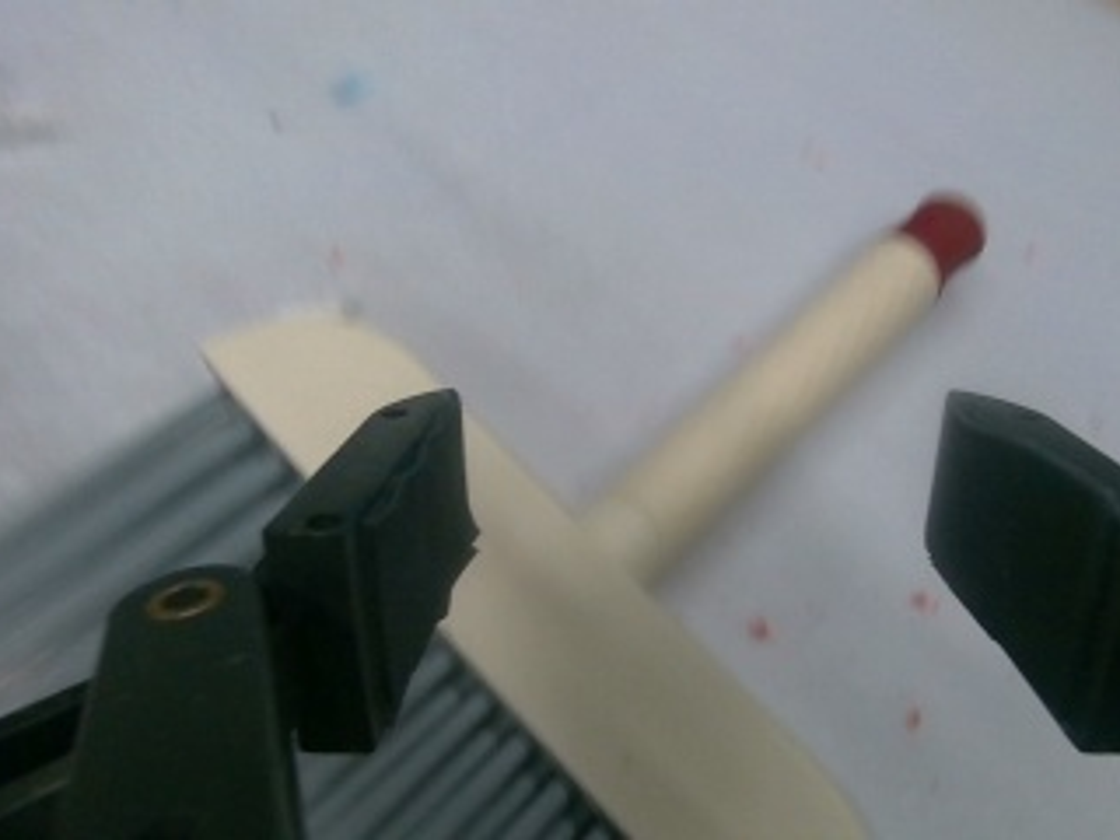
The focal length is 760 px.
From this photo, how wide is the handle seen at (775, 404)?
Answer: about 0.8 in
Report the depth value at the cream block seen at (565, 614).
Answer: about 5.5 in
